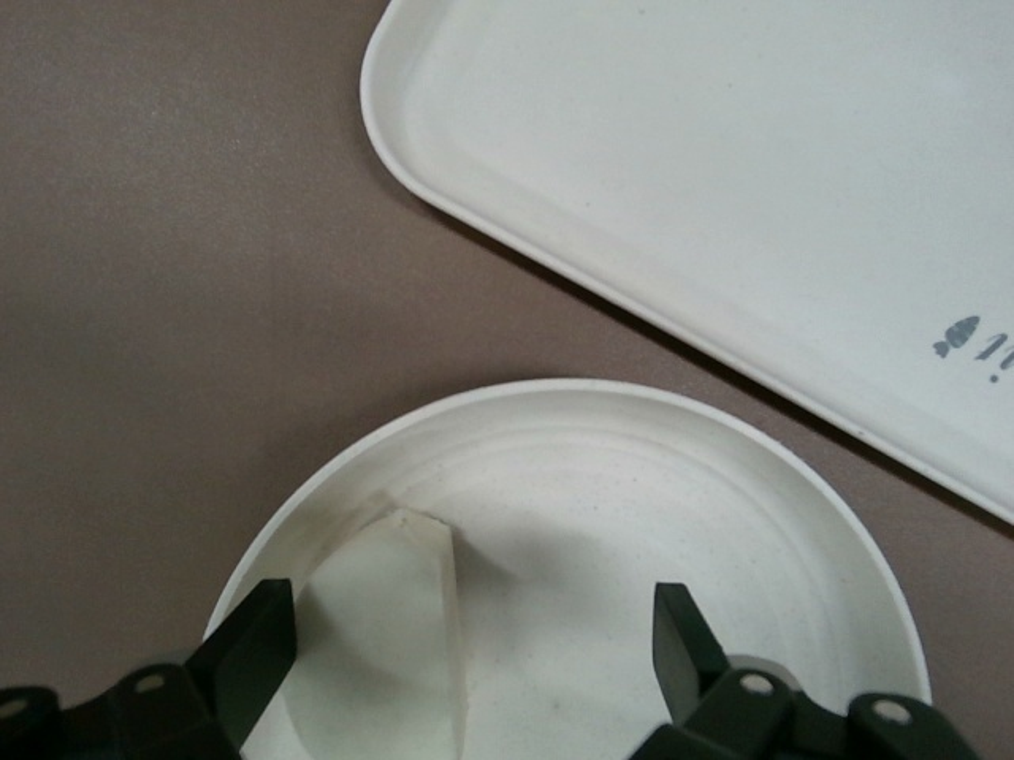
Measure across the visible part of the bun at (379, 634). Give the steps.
Real span ≈ 3.9 cm
Edge pixels: (297, 634), (458, 634)
Span in pixels = 458 - 297 = 161 px
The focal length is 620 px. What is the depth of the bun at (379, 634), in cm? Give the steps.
Distance from the camera = focal length * real span / span in pixels = 620 * 3.9 / 161 = 15.0 cm
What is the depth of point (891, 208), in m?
0.181
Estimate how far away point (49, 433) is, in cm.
17.1
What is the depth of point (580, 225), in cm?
17.5
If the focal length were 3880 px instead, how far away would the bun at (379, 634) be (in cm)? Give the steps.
Distance from the camera = focal length * real span / span in pixels = 3880 * 3.9 / 161 = 94.0 cm
